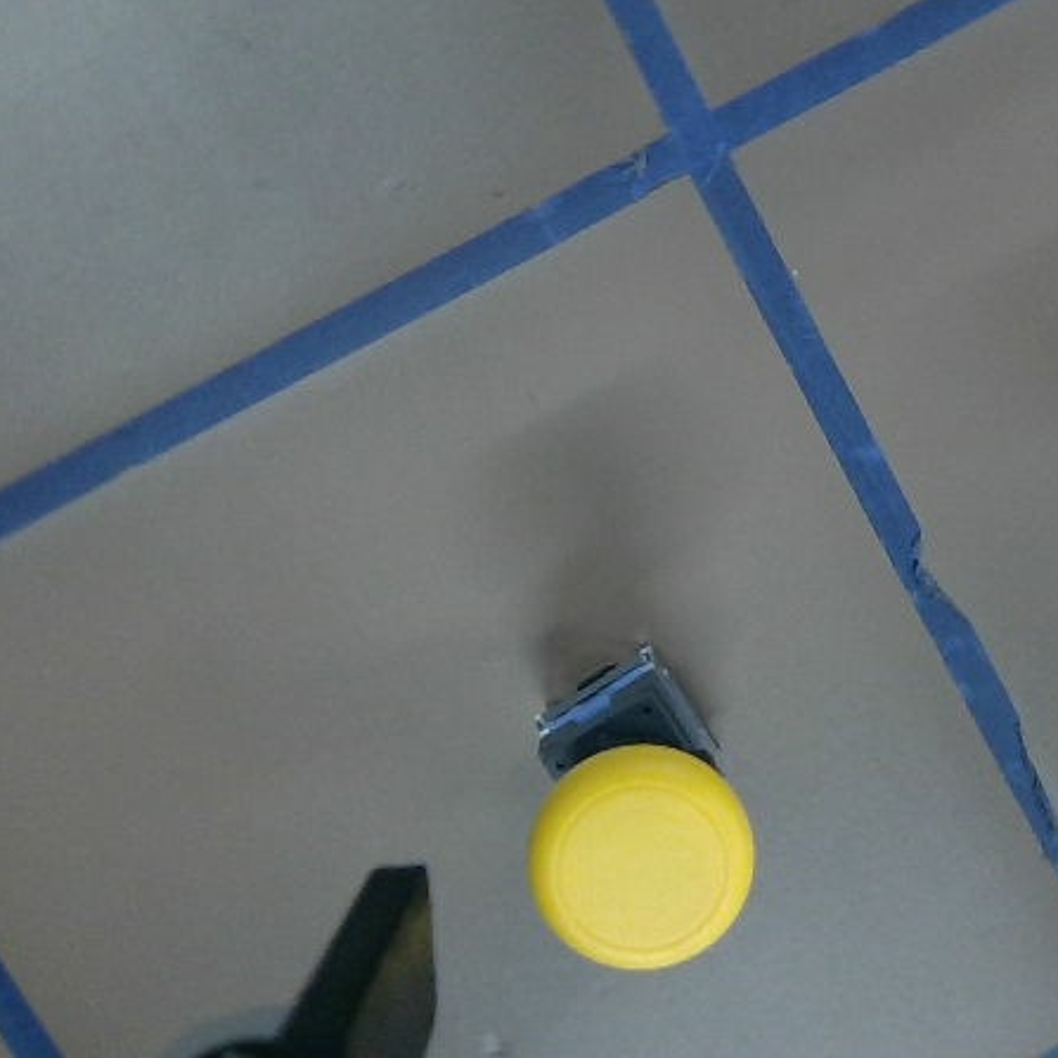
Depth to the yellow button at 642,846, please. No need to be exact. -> Maybe 7 in.
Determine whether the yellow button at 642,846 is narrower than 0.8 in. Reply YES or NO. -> NO
